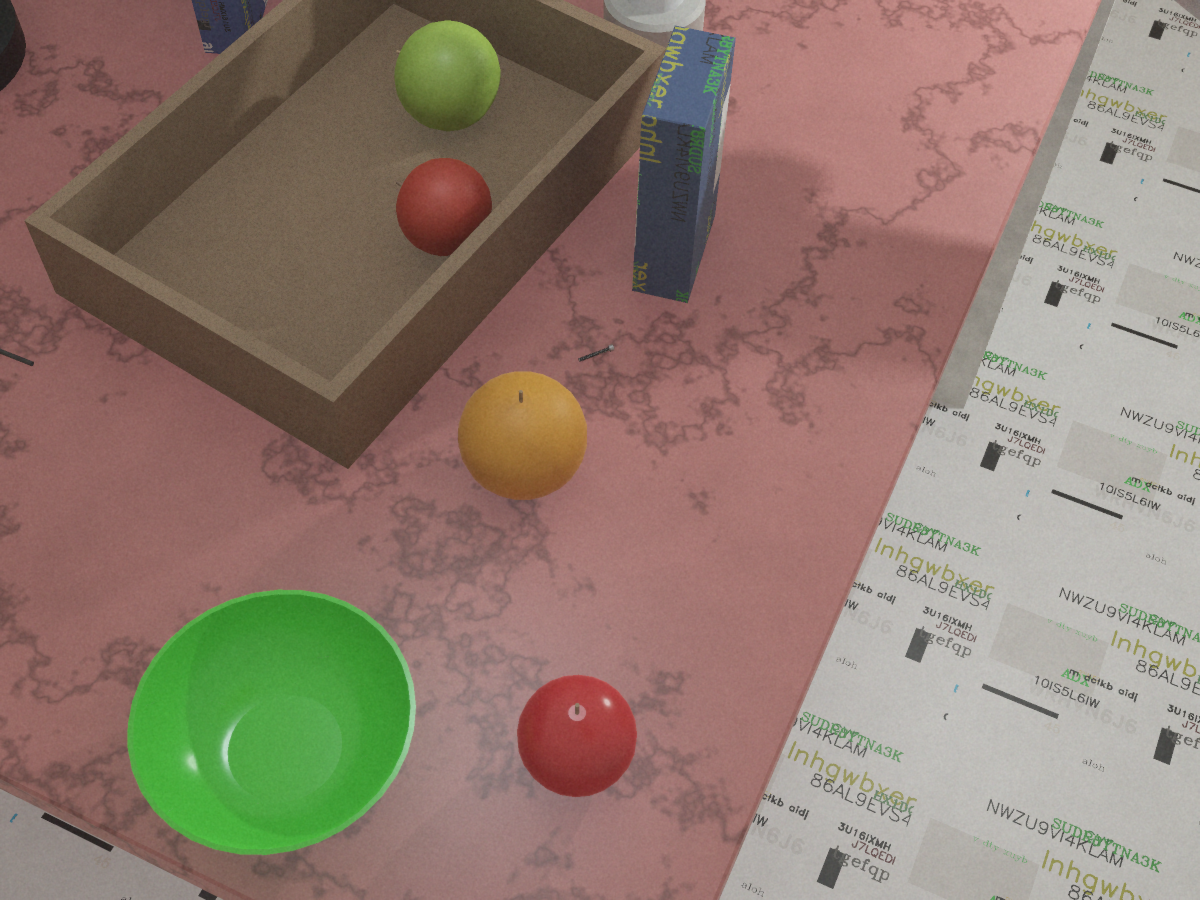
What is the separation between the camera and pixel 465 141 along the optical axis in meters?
1.162

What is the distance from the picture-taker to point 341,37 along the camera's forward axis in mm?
1206

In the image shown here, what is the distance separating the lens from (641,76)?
1.104 meters

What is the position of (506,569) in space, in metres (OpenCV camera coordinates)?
(-0.058, 0.074, 0.963)

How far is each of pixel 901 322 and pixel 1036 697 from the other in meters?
0.685

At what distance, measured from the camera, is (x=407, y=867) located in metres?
0.858

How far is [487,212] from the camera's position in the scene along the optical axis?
1.072 m

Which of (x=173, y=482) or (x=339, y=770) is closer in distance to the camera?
(x=339, y=770)

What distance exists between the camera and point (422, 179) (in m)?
1.052

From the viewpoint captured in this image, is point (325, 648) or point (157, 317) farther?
point (157, 317)

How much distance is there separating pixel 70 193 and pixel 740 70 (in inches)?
20.26

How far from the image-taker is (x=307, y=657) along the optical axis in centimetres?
91.2

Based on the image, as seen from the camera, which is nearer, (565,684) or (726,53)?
(565,684)

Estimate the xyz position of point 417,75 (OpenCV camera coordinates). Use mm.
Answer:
(-131, -269, 1110)

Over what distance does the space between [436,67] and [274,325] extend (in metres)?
0.220

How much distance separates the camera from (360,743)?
2.924ft

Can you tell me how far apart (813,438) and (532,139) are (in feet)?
1.081
